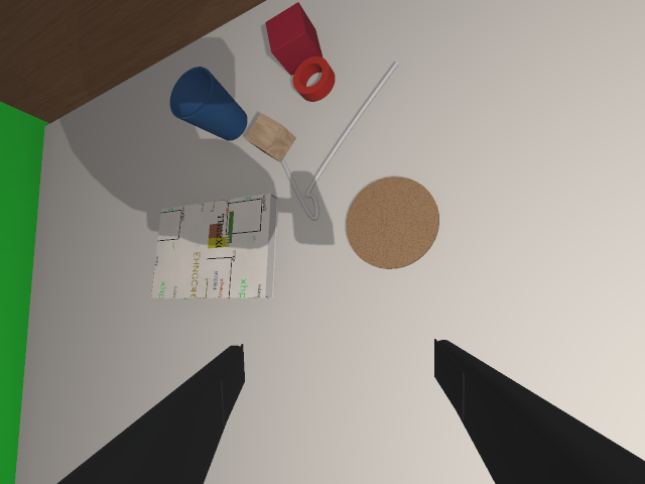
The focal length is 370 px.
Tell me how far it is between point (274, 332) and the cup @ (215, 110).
In the real scene, point (274, 332) and the cup @ (215, 110) are separated by 28.1 cm, point to point.

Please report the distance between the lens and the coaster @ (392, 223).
The camera is separated from the coaster @ (392, 223) by 39.9 cm.

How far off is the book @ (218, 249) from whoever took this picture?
The book @ (218, 249) sits 47.6 cm from the camera.

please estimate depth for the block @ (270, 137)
The block @ (270, 137) appears at a camera distance of 45.0 cm.

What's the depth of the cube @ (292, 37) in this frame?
The estimated depth of the cube @ (292, 37) from the camera is 45.1 cm.

